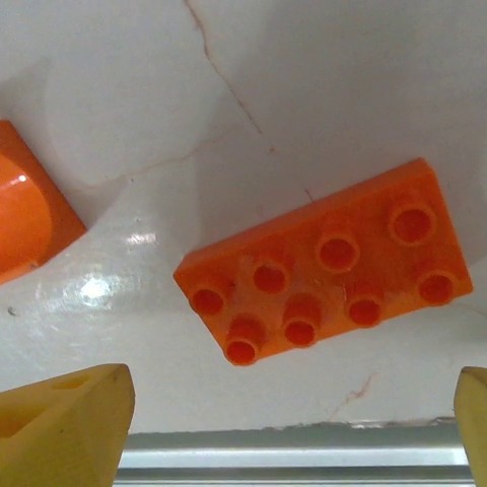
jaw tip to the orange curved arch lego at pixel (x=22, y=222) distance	7.4 cm.
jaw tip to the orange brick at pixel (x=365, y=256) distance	3.5 cm.
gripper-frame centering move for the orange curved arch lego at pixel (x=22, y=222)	6.3 cm to the left, 3.6 cm up.
